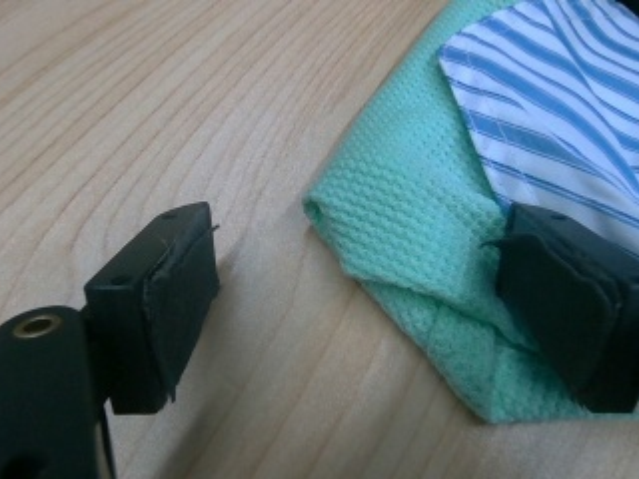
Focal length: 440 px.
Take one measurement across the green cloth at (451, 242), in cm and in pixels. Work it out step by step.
Physical span ≈ 8.9 cm
Endpoints: (397, 68), (508, 422)
Apparent span = √((508 - 397)² + (422 - 68)²) = 371 px
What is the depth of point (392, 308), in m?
0.10
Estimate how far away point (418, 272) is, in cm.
8.9
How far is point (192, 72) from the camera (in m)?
0.13
